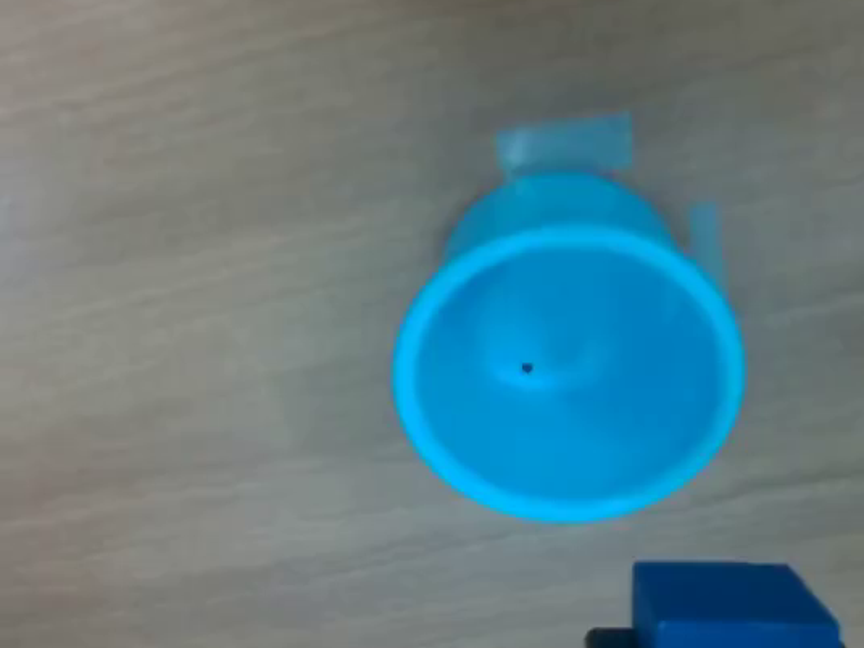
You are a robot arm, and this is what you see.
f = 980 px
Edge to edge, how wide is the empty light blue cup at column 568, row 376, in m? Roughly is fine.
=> Looks like 0.10m.
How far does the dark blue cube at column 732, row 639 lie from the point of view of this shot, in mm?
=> 133mm.
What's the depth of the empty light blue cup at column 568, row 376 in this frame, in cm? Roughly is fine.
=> Roughly 35cm.
